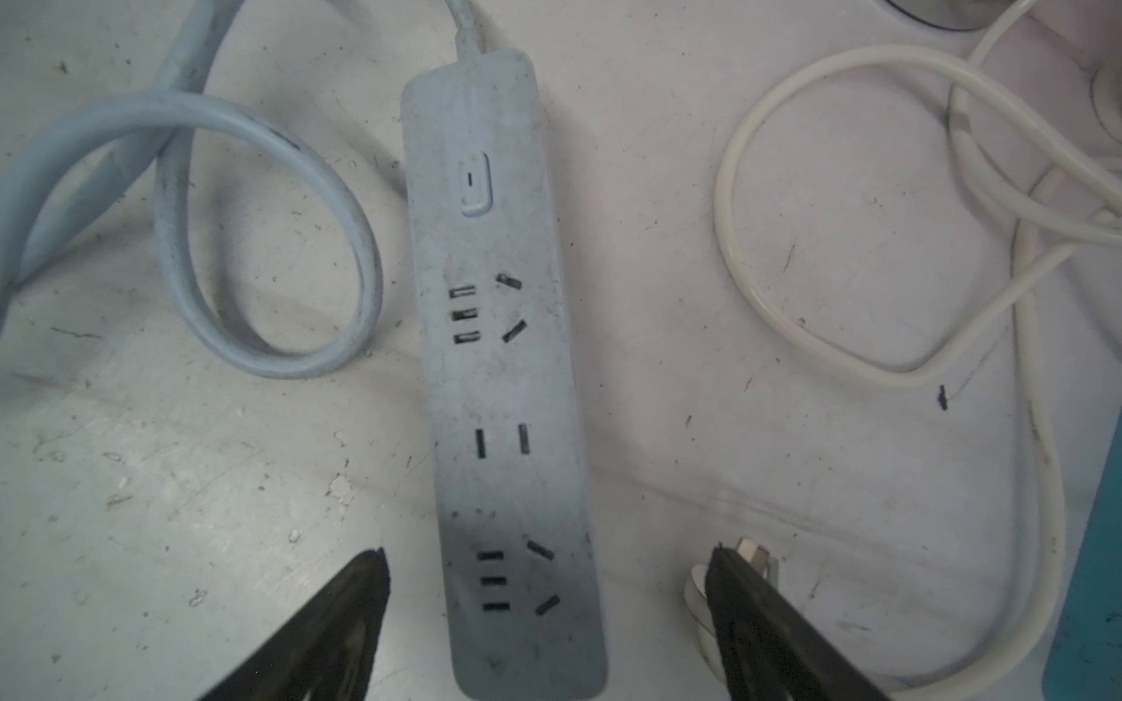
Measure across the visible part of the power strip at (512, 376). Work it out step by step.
True size ≈ 4.2 cm
Edges: (426, 385), (572, 371)
Size in pixels = √((572 - 426)² + (385 - 371)²) = 147 px
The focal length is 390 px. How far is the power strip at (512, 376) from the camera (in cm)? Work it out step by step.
Distance = focal length × true size / size in pixels = 390 × 4.2 / 147 = 11.1 cm
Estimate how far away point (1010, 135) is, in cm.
20.2
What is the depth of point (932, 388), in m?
0.176
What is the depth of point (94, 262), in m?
0.123
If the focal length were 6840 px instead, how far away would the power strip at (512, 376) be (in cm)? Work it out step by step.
Distance = focal length × true size / size in pixels = 6840 × 4.2 / 147 = 195.4 cm
